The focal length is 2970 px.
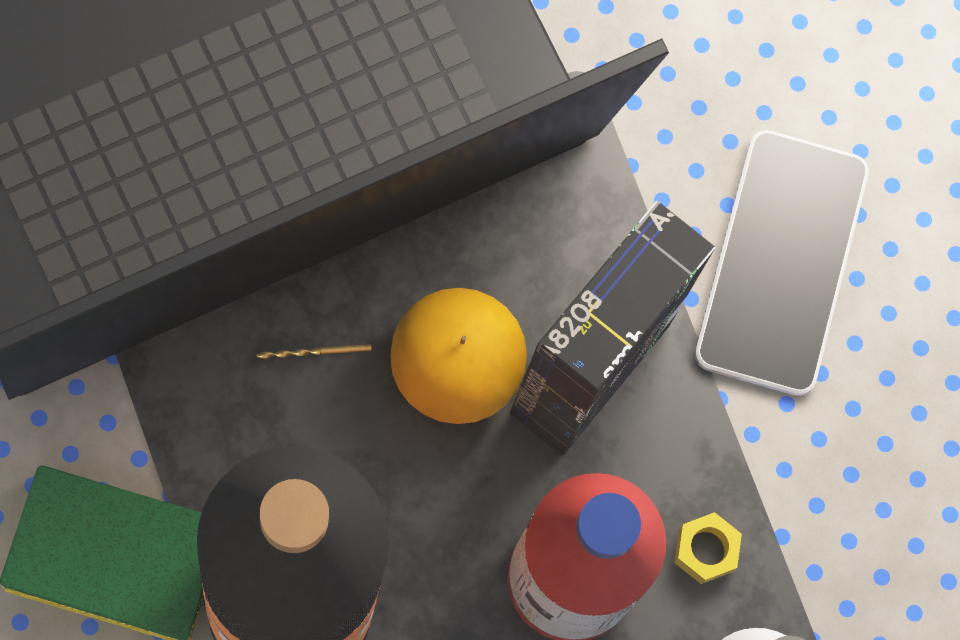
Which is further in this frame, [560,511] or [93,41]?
[93,41]

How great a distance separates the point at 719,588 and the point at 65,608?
351mm

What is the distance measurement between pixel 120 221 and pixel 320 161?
0.374ft

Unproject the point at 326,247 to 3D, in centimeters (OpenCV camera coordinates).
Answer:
(-8.1, -3.8, 157.5)

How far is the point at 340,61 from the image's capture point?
1.644 metres

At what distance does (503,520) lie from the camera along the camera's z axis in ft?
5.267

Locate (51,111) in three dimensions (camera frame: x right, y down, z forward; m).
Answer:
(-0.235, -0.114, 1.626)

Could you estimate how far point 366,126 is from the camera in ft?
5.368

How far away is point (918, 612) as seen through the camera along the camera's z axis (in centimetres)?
161.1

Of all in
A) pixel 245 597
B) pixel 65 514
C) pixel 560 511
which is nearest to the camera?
pixel 245 597

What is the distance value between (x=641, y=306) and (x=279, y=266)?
21.5cm

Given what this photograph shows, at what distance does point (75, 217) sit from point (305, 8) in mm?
174

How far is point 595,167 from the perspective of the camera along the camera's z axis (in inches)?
65.10

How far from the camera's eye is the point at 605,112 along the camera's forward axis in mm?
1556

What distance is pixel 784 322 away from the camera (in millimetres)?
1633

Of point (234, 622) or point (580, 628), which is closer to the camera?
point (234, 622)

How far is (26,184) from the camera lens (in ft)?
5.304
